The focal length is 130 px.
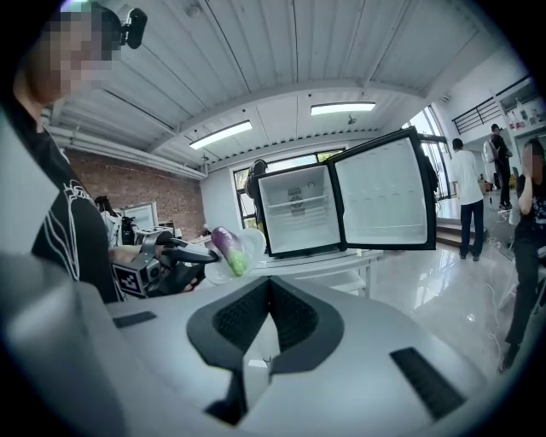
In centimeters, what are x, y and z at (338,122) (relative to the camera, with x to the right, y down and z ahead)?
(169.4, -239.5, 263.7)

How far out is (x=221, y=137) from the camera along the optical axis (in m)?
2.067

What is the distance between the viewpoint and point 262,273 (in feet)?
2.039

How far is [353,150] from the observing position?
48.8cm

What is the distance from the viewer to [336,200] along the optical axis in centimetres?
61.2

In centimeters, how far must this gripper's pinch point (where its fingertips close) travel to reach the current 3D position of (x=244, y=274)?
7.4

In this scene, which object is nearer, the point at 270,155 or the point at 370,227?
the point at 370,227

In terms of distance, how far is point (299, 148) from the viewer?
3.503 metres

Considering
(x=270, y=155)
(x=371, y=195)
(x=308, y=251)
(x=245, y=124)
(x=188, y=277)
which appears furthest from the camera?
(x=270, y=155)

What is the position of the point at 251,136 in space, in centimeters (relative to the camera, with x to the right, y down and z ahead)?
(-50.0, -197.6, 284.8)

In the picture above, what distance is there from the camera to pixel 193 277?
0.694ft

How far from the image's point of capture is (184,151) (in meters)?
2.675

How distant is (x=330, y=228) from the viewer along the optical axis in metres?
0.781

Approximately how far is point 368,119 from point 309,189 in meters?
3.613

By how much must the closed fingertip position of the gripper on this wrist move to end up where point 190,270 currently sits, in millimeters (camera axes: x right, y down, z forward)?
(-153, 55, 113)

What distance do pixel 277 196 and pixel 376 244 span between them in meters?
0.663

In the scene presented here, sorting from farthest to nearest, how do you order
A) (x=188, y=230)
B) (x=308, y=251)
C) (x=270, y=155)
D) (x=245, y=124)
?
1. (x=270, y=155)
2. (x=188, y=230)
3. (x=245, y=124)
4. (x=308, y=251)

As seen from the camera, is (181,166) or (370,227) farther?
(181,166)

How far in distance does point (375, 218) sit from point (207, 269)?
62.3cm

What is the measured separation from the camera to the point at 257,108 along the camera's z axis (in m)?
1.962

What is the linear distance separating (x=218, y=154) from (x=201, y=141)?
1.472 meters

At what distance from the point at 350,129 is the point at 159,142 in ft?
15.552

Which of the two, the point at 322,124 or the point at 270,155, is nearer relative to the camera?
the point at 322,124

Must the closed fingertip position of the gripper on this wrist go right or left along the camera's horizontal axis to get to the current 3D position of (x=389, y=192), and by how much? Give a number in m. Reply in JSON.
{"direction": "right", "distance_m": 0.481}

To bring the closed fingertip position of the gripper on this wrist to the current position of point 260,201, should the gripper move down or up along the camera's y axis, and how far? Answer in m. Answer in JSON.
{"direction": "up", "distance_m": 0.140}

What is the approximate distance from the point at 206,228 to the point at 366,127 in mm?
5698

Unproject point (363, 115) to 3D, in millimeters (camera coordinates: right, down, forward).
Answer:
(2250, -2488, 2289)
